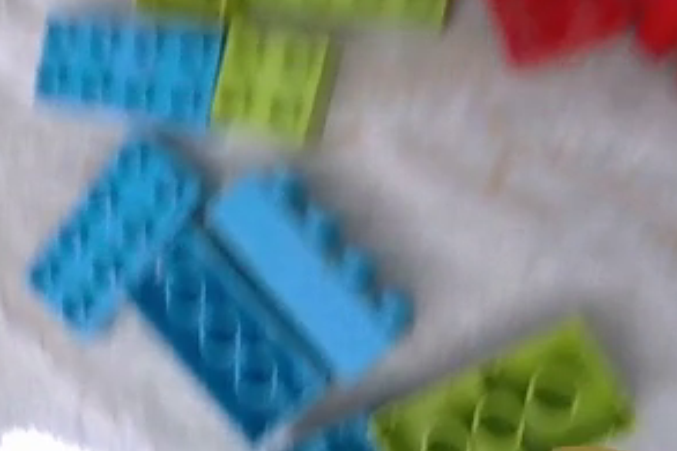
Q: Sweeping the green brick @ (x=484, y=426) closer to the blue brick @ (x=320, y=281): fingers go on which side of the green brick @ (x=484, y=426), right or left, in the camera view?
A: right
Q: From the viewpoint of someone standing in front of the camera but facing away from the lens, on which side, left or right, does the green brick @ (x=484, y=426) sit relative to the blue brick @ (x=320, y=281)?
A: right
